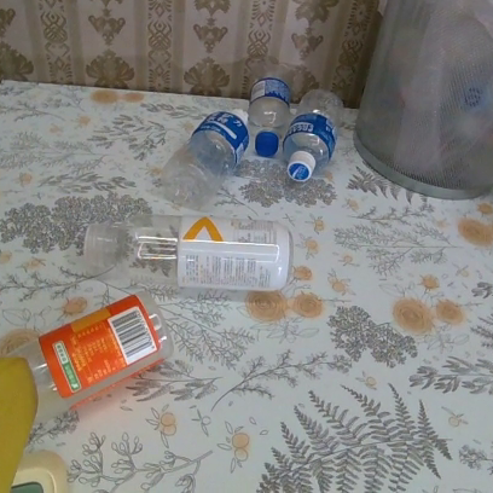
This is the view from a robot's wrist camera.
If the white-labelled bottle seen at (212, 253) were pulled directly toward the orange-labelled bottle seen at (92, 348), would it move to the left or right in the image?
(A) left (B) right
A
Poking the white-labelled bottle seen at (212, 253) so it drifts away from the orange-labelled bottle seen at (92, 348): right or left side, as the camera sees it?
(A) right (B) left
B
